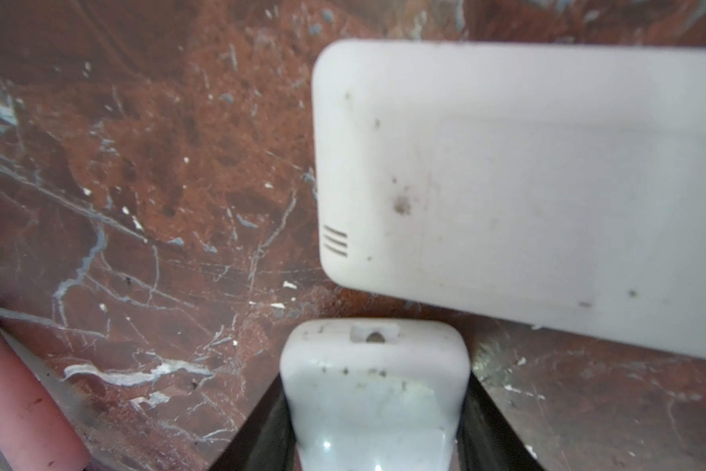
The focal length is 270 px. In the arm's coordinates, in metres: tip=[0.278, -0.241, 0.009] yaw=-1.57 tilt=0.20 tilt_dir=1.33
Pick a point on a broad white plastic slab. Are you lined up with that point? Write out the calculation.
Broad white plastic slab: at (375, 397)
Spot straight below the gripper: (378, 386)
Offset right in the picture ≈ 0.002 m
Offset up in the picture ≈ 0.014 m (measured in the arm's xy plane; from this camera angle, the point appears below the landing spot)
Picture right, in the arm's axes = (cos(yaw), sin(yaw)) = (cos(-1.57), sin(-1.57)) = (0.001, -1.000)
Picture up, in the arm's axes = (-sin(yaw), cos(yaw)) = (1.000, 0.001)
Move = offset right × picture right + offset up × picture up = 0.002 × (0.001, -1.000) + 0.014 × (1.000, 0.001) = (0.014, -0.002) m
Goal = tip + move = (0.278, -0.241) + (0.014, -0.002) = (0.292, -0.243) m
Distance to move = √(0.014² + (-0.002)²) = 0.014 m
Lined up (within 0.02 m)? 0.014 < 0.02, so yes
